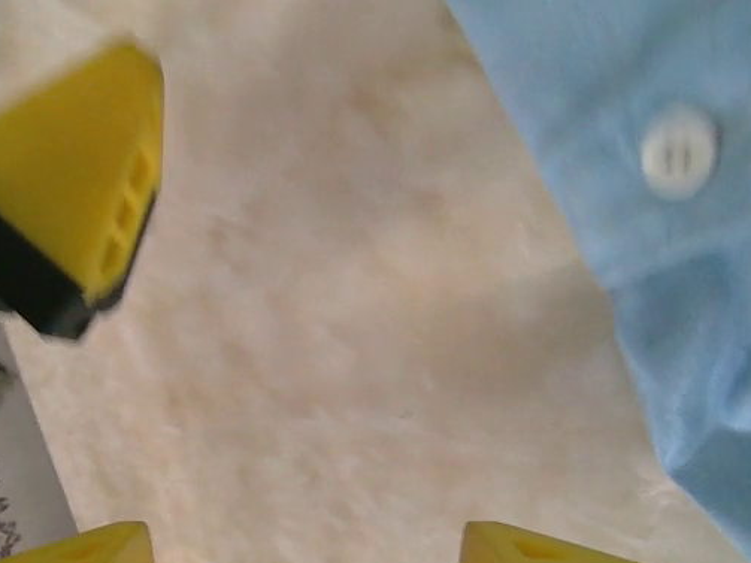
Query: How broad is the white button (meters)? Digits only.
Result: 0.015
